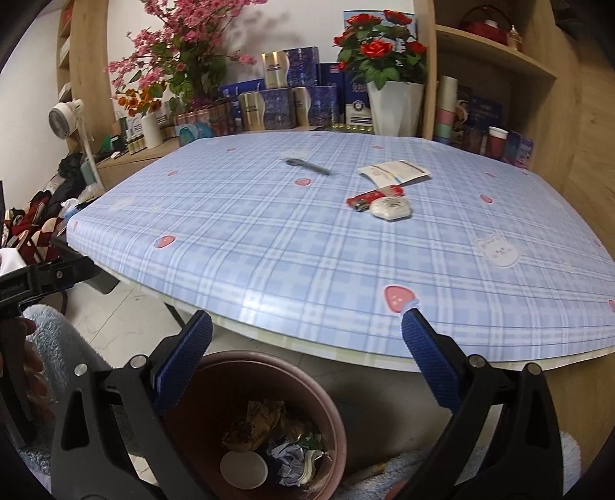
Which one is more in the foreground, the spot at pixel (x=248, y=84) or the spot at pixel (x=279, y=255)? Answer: Looks like the spot at pixel (x=279, y=255).
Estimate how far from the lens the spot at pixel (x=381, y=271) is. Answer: It's about 19.3 cm away.
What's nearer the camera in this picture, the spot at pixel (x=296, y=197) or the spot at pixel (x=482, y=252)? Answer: It's the spot at pixel (x=482, y=252).
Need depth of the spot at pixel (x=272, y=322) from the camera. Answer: Looks like 17.6 cm.
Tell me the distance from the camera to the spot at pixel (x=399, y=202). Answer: Maybe 25.4 cm.
